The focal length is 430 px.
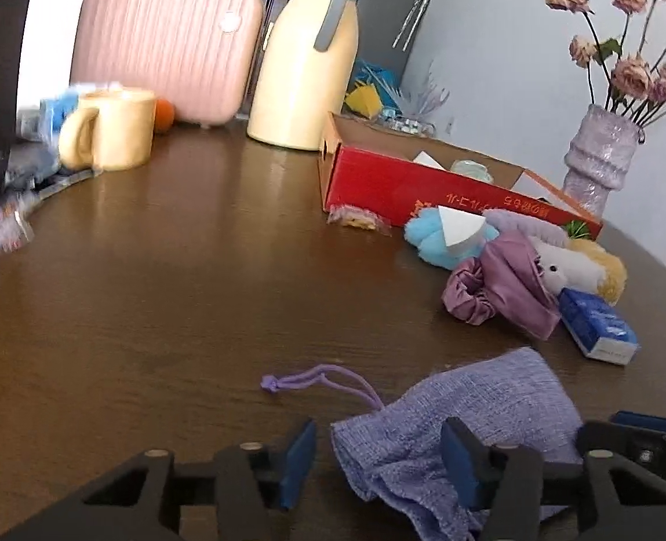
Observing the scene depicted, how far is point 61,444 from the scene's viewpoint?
0.475 feet

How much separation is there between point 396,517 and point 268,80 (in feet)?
1.985

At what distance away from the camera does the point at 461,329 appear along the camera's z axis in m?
0.292

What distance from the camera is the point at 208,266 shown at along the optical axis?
29.2 centimetres

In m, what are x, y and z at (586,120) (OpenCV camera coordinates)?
(0.494, -0.318, 0.726)

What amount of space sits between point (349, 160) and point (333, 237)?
7.9 centimetres

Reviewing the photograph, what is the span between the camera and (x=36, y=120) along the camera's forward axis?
472 mm

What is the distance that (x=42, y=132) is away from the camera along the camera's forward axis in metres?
0.457

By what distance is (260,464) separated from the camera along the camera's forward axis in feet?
0.319

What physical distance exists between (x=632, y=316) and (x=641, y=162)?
0.669 metres

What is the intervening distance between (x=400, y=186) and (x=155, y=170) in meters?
0.264

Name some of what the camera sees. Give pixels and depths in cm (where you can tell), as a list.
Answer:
- lavender drawstring pouch [475, 413]: 14.7 cm
- cord [319, 382]
- blue tissue pack [600, 327]: 29.6 cm
- cream mug [112, 126]: 39.8 cm
- lilac vase [603, 159]: 70.2 cm
- scrunchie [467, 294]: 29.0 cm

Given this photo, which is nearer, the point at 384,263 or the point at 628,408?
the point at 628,408

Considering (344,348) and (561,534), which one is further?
(344,348)

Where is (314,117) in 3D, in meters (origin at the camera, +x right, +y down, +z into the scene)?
(-0.031, -0.227, 0.615)

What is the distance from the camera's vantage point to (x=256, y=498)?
2.90 inches

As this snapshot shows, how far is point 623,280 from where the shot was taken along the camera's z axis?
14.20 inches
